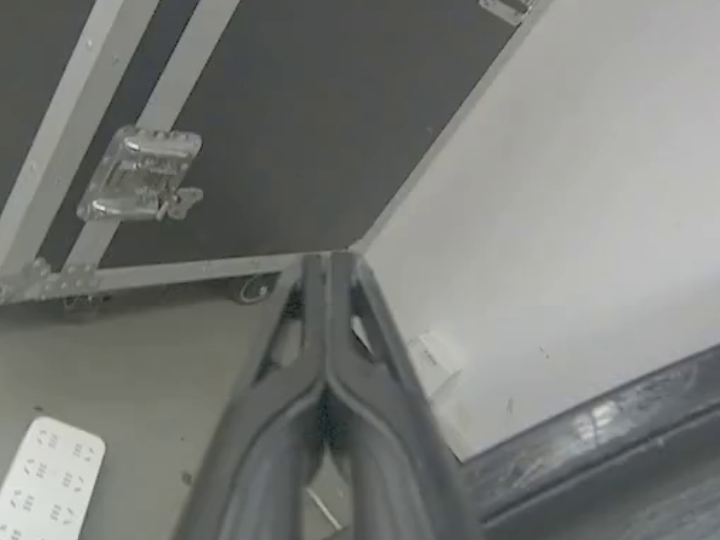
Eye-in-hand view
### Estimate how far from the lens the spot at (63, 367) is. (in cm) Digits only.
99.8

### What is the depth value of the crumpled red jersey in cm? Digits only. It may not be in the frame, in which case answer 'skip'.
skip

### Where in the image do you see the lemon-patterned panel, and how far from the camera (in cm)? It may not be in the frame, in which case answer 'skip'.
skip

